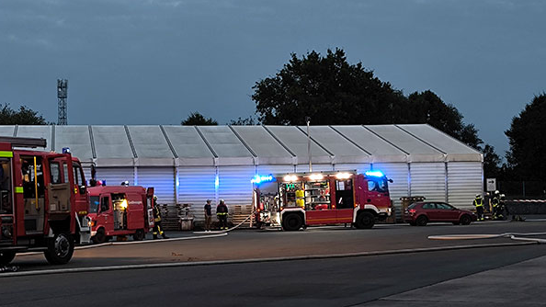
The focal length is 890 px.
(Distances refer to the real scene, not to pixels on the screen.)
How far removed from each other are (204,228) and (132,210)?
468 inches

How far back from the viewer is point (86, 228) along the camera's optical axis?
23454 millimetres

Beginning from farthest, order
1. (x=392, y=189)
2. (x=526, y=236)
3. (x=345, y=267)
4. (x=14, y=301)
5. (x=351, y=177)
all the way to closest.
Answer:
(x=392, y=189)
(x=351, y=177)
(x=526, y=236)
(x=345, y=267)
(x=14, y=301)

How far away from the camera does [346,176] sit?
1732 inches

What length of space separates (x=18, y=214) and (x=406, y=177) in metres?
34.1

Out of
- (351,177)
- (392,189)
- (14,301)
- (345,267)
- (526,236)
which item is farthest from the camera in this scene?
(392,189)

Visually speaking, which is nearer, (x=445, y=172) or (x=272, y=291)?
(x=272, y=291)

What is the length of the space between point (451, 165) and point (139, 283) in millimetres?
38749

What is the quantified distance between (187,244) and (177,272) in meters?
12.0

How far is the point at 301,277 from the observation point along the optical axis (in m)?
16.9

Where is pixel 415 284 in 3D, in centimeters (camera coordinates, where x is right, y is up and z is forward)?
(242, -222, 1517)

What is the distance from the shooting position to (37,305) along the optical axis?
13.1 meters

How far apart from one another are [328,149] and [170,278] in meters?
36.3

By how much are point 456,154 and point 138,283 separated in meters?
38.8

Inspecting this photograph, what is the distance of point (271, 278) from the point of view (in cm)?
1660

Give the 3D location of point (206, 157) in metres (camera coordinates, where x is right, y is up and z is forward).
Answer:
(-3.69, -0.23, 49.44)

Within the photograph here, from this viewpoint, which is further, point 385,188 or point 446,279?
point 385,188

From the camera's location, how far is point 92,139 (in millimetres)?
51719

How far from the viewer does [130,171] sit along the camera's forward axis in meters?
48.2

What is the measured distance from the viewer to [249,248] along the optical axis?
26.9 metres

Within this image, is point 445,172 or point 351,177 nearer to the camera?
point 351,177

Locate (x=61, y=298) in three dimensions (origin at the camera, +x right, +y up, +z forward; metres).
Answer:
(-3.36, -2.29, 14.00)

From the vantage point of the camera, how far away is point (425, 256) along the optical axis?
71.7ft
